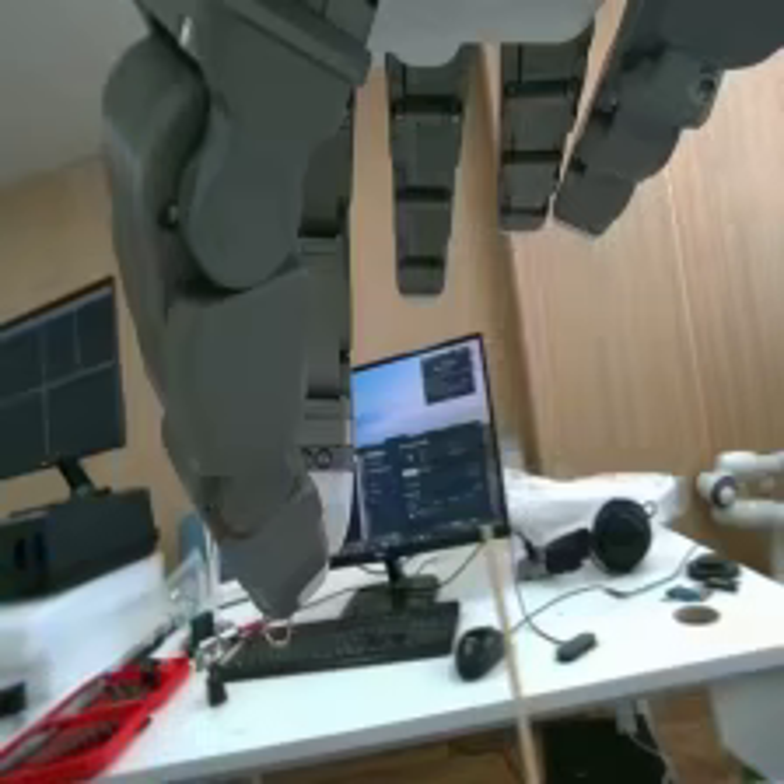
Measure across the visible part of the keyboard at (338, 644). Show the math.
Actual size ≈ 41.9 cm
Opposite edges: (230, 660), (456, 627)
Size in pixels = sqrt((456 - 230)^2 + (660 - 627)^2) = 228 px
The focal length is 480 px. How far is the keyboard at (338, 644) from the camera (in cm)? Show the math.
Distance = focal length * actual size / size in pixels = 480 * 41.9 / 228 = 88.2 cm
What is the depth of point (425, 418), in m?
1.017
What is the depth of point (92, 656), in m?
1.047
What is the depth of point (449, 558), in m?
1.216
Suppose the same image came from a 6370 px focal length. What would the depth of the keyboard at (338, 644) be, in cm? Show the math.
Distance = focal length * actual size / size in pixels = 6370 * 41.9 / 228 = 1170.6 cm
